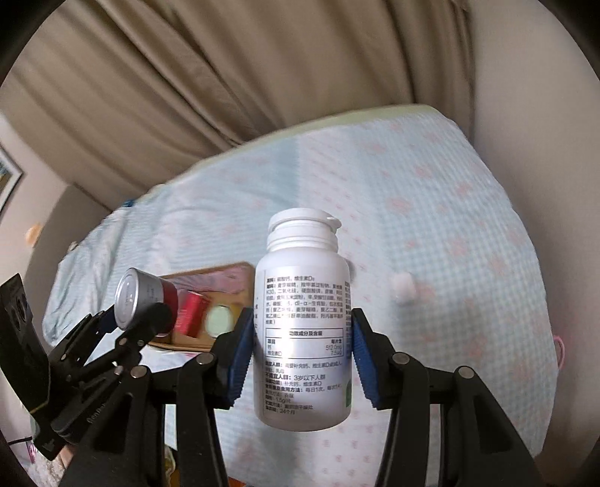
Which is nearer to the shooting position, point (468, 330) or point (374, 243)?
point (468, 330)

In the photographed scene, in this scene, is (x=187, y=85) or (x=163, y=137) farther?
(x=163, y=137)

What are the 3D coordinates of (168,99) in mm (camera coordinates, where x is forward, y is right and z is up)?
(648, -528, 618)

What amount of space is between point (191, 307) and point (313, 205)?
14.95 inches

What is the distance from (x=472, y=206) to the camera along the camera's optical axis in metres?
0.38

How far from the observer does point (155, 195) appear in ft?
3.06

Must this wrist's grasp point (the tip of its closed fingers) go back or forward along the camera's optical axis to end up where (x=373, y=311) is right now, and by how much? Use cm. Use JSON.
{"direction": "forward", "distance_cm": 25.4}

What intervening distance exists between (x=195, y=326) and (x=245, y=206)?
1.146 feet

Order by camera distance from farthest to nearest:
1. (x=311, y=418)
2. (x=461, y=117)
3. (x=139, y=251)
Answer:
(x=139, y=251) → (x=461, y=117) → (x=311, y=418)

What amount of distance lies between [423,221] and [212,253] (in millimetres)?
524

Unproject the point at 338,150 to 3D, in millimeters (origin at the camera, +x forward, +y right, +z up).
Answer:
(598, 108, 293)

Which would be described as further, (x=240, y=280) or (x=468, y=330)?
(x=240, y=280)

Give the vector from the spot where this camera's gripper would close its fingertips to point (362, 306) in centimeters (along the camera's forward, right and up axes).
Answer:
(26.7, 11.1, -5.9)

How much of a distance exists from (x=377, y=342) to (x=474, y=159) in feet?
2.01

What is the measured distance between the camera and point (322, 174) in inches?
22.69

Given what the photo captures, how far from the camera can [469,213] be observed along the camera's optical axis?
0.38 m

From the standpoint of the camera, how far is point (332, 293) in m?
0.10

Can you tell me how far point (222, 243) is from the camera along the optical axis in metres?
0.59

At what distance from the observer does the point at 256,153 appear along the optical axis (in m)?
0.74

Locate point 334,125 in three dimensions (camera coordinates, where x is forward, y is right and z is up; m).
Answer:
(0.663, 0.112, 0.420)

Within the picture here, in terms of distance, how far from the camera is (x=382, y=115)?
24.17 inches

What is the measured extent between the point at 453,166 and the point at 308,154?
1.342ft

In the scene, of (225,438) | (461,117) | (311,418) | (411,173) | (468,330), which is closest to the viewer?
(311,418)

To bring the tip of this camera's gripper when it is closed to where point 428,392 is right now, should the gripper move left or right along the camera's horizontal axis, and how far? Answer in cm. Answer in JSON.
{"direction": "right", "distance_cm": 4.0}

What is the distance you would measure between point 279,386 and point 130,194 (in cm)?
149.9

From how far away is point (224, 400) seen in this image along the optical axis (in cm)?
6.4

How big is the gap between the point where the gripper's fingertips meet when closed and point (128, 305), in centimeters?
15.6
